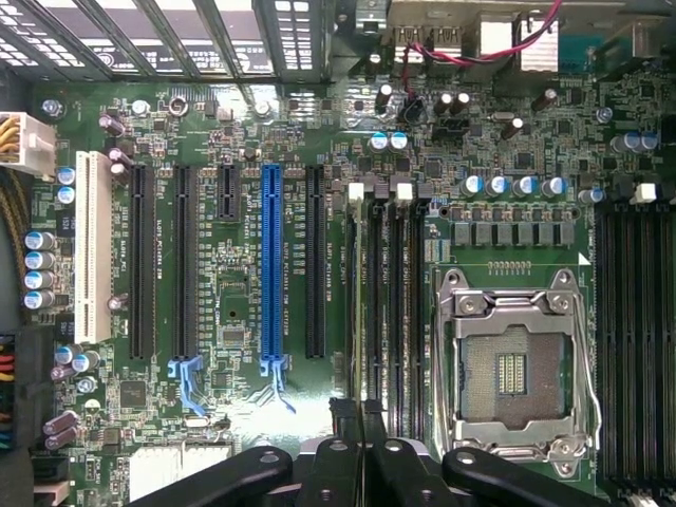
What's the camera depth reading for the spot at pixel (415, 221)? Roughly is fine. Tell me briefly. Somewhere near 20 cm.
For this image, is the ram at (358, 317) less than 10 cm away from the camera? No.
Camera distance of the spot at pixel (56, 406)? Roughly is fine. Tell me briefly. The camera is 19 cm from the spot at pixel (56, 406).
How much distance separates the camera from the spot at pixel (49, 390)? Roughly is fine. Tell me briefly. The camera is 19 cm from the spot at pixel (49, 390).
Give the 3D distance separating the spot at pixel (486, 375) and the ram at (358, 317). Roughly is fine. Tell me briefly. Just about 7 cm.
